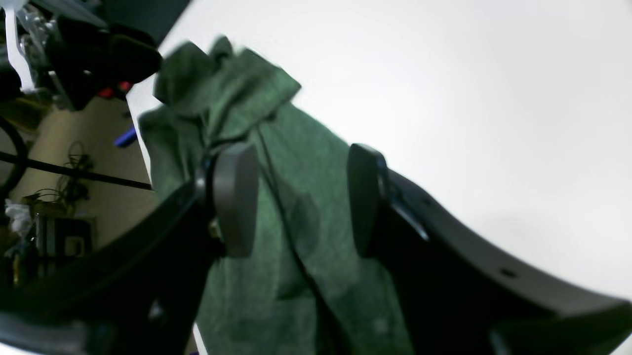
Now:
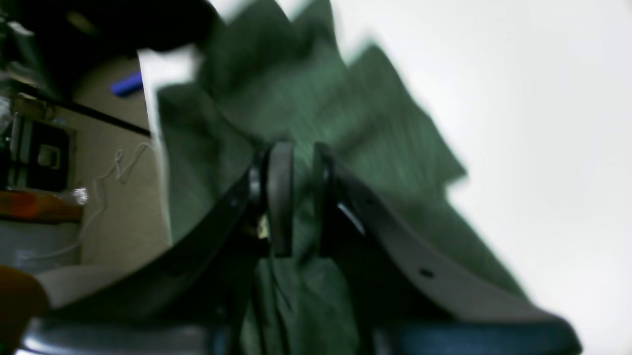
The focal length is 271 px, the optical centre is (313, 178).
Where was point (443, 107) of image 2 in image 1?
[290, 64]
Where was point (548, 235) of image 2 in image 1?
[346, 105]
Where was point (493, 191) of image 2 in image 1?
[319, 95]
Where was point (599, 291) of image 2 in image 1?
[372, 120]
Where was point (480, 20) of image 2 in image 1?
[298, 15]
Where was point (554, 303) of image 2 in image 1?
[356, 136]
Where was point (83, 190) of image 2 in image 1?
hidden
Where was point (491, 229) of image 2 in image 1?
[322, 114]
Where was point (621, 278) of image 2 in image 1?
[380, 109]
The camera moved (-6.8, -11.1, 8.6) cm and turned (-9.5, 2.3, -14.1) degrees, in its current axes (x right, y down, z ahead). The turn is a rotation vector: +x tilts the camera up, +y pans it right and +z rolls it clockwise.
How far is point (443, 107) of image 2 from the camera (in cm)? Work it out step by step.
Match in image 1: (290, 64)
Lens distortion: small
Corrected for the turn = (290, 64) rotated by (9.5, -2.3, 14.1) degrees = (314, 3)
Parallax in x = 314 - 443 = -129 px
Pixels from centre = 314 - 313 = 1 px
Depth = (focal length * move right - pixels from centre * move ahead) / parallax = (271 * (-6.8) - 1 * 8.6) / (-129) = (-1842.8 - 8.6) / (-129) = -1851.4 / (-129) = 14.4 cm
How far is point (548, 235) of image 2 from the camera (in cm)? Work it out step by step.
Match in image 1: (346, 105)
Lens distortion: small
Corrected for the turn = (346, 105) rotated by (9.5, -2.3, 14.1) degrees = (360, 65)
Parallax in x = 360 - 548 = -188 px
Pixels from centre = 360 - 313 = 47 px
Depth = (focal length * move right - pixels from centre * move ahead) / parallax = (271 * (-6.8) - 47 * 8.6) / (-188) = (-1842.8 - 404.2) / (-188) = -2247 / (-188) = 12.0 cm
